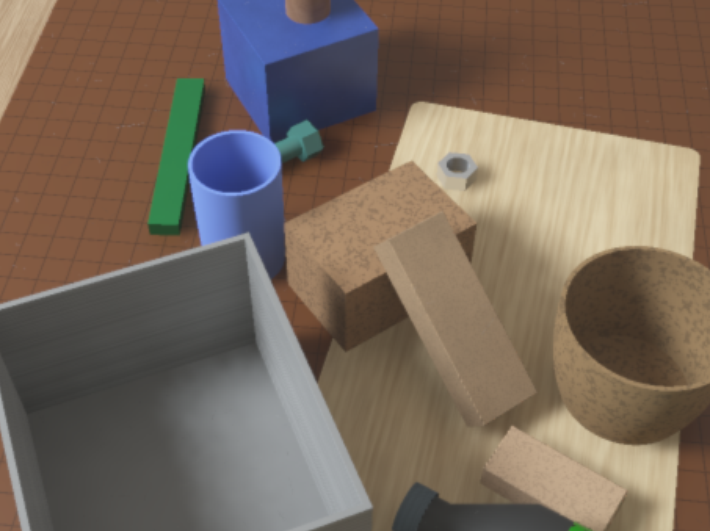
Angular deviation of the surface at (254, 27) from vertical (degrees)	90
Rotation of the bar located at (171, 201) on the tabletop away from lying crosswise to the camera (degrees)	89
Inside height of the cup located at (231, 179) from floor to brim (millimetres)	84
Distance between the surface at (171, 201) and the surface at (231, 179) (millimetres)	64
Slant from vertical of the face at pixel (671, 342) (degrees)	16
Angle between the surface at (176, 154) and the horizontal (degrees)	0
